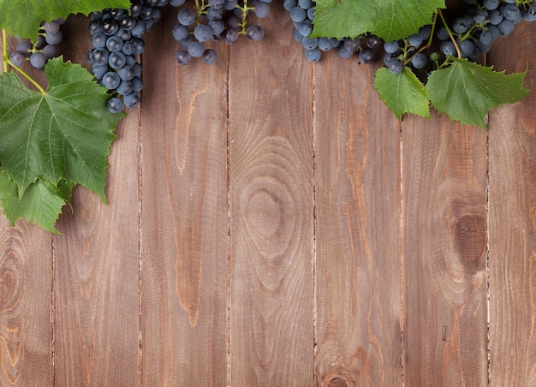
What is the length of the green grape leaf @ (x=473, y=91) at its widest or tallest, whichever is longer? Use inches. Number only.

3.8

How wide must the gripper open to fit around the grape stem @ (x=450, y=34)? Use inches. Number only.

0.1

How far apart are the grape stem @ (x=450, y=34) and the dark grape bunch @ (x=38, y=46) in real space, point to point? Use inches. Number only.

16.1

